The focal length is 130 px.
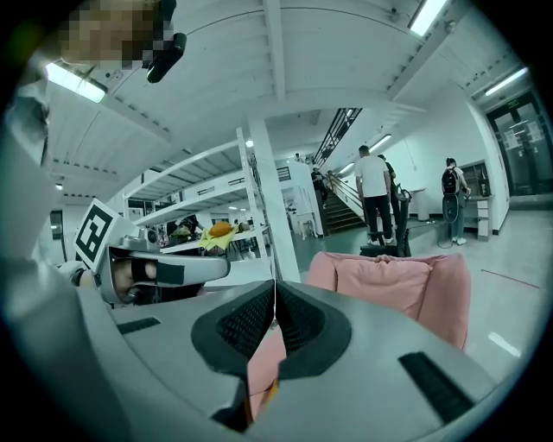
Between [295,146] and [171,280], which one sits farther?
[295,146]

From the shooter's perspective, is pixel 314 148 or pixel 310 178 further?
pixel 314 148

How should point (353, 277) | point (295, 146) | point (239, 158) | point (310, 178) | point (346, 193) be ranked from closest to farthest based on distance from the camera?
point (353, 277) → point (239, 158) → point (310, 178) → point (346, 193) → point (295, 146)

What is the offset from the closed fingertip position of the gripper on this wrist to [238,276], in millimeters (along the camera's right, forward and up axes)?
(-368, 1070, -517)

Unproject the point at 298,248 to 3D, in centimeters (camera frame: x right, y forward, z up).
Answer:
(51.9, 299.7, -70.6)

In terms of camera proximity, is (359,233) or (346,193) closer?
(359,233)

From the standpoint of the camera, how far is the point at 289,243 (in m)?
1.494

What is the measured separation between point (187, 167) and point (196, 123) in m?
1.055

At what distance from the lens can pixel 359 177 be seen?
1.896 m

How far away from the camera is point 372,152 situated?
10.762 feet

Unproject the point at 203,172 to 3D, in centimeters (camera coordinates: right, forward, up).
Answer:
(-90.9, 144.5, 57.5)

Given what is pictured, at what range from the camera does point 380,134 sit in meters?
2.814

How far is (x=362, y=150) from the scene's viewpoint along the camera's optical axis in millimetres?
1829

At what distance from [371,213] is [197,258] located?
2.469 m

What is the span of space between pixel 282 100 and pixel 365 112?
2.109m

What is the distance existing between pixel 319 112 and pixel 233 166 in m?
3.651

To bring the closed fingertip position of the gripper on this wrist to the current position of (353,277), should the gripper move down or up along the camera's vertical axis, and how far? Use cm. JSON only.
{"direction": "down", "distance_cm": 18.3}

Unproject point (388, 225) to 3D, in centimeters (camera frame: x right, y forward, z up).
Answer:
(188.1, 178.9, -12.5)

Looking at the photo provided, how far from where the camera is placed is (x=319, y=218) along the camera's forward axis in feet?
11.164

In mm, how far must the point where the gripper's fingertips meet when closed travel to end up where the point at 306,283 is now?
534

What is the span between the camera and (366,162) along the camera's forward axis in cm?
175.3

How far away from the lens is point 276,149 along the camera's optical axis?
504.7 centimetres

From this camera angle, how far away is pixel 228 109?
1534mm

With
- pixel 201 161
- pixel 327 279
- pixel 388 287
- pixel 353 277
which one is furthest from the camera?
pixel 201 161

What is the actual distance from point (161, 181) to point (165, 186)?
0.215m

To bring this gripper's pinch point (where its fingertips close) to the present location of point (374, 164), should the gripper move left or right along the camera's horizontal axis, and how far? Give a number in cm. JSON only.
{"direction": "right", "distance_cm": 157.3}

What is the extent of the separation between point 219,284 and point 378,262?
4.018 ft
